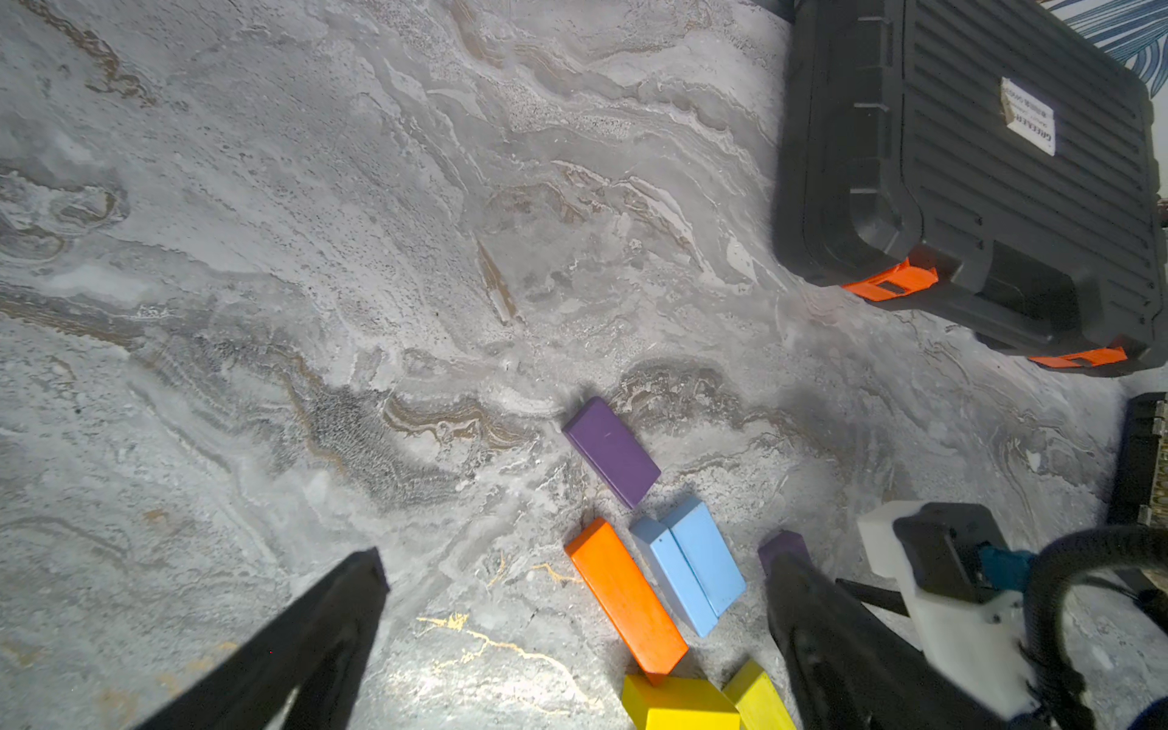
[INFO] length estimate for the purple block near x=598, y=434: 62 millimeters.
[INFO] gripper opening for the orange block near x=602, y=558: 29 millimeters.
[INFO] the purple block near x=598, y=434 span across: 30 millimeters.
[INFO] the orange block near x=602, y=558 span: 92 millimeters.
